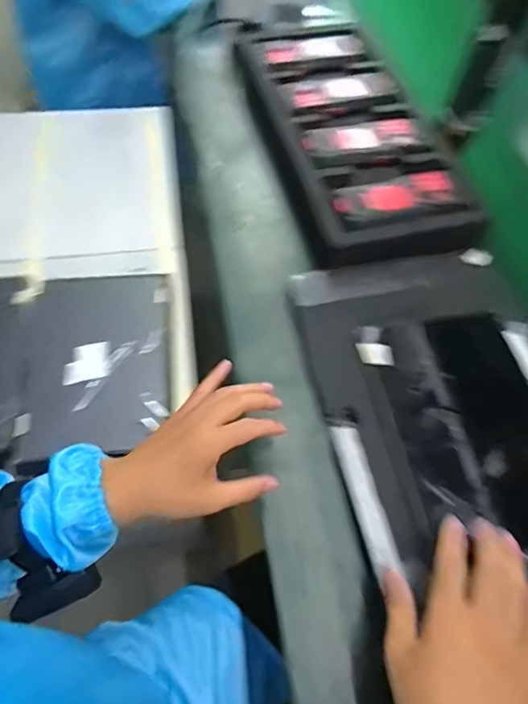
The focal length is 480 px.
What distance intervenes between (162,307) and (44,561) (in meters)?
0.354

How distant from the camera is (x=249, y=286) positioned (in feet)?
2.080

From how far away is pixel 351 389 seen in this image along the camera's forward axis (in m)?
0.511

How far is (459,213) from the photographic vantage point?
593 mm

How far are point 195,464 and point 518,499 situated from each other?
0.537 m

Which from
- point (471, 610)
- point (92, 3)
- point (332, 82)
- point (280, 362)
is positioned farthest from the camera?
point (92, 3)

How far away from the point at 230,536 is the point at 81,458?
60.4 cm

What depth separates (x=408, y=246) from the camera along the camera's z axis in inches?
23.33

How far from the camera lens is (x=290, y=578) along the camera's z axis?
435 mm

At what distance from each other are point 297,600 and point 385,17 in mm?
1969

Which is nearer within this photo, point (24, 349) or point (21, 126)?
point (24, 349)

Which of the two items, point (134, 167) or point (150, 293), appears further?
point (134, 167)

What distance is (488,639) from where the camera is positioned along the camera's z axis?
333 millimetres

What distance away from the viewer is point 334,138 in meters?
0.670

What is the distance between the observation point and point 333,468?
0.477 metres

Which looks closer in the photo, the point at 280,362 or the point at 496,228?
the point at 280,362

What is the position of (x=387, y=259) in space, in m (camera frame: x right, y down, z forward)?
(0.156, -0.116, 0.599)

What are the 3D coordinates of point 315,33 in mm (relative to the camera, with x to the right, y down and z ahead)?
(88, -542, 809)

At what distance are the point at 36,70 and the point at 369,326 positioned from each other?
1.153 metres

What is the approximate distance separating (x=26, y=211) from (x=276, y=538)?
83.5 centimetres

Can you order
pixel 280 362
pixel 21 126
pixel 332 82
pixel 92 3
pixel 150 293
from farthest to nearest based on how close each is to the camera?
pixel 92 3 > pixel 21 126 > pixel 332 82 > pixel 150 293 > pixel 280 362

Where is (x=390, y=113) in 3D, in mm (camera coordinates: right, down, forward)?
(185, -348, 693)

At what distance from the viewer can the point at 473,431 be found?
0.773 meters
